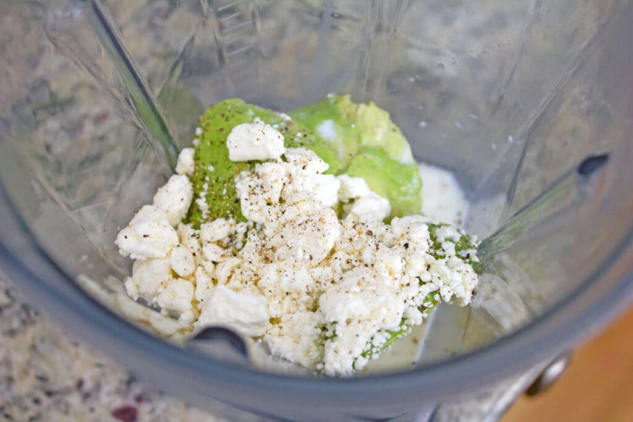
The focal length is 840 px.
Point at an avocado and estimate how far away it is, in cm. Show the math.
Location: (228, 168)
Edges: (185, 220), (296, 121)
Apparent size = sqrt((296 - 185)^2 + (220 - 121)^2) = 149 px
Actual size: about 4.8 cm
Distance = focal length * actual size / apparent size = 840 * 4.8 / 149 = 27.1 cm
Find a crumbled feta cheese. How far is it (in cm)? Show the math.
Location: (296, 261)
Edges: (119, 238), (476, 284)
Apparent size = sqrt((476 - 119)^2 + (284 - 238)^2) = 360 px
Actual size: about 10.4 cm
Distance = focal length * actual size / apparent size = 840 * 10.4 / 360 = 24.3 cm
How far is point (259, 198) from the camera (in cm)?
25.2
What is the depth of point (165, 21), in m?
0.27
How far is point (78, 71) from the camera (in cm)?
25.2
